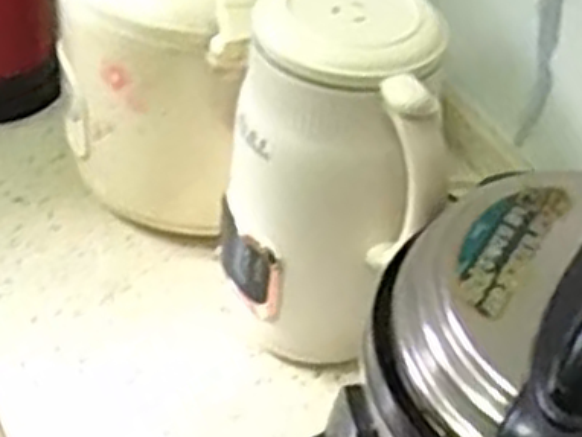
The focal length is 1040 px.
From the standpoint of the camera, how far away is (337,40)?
0.70 m

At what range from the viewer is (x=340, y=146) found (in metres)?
0.70

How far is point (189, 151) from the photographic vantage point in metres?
0.86

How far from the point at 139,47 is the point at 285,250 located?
0.659 ft

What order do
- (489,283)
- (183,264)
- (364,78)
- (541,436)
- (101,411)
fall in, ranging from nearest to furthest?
(541,436) < (489,283) < (364,78) < (101,411) < (183,264)

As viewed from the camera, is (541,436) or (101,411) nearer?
(541,436)

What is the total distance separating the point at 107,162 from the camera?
2.996ft

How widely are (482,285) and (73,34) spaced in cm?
46.8

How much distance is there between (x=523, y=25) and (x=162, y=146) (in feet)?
1.17

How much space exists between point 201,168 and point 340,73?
0.662 ft

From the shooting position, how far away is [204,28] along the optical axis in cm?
79.8

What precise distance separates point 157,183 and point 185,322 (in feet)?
0.40

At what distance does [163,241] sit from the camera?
942 mm

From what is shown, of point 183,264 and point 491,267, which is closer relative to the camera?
point 491,267

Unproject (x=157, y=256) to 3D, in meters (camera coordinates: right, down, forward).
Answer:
(-0.120, 0.034, 0.937)

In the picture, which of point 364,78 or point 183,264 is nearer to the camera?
point 364,78

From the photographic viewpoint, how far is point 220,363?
0.84 m

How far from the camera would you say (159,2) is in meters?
0.81

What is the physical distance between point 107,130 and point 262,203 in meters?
0.18

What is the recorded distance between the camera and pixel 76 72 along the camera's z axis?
0.90 m

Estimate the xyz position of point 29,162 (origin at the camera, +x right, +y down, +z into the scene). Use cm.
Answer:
(-25.1, -5.4, 101.0)

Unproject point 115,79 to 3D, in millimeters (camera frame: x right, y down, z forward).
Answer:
(-143, -112, 855)

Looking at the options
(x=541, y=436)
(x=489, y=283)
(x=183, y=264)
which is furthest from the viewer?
(x=183, y=264)
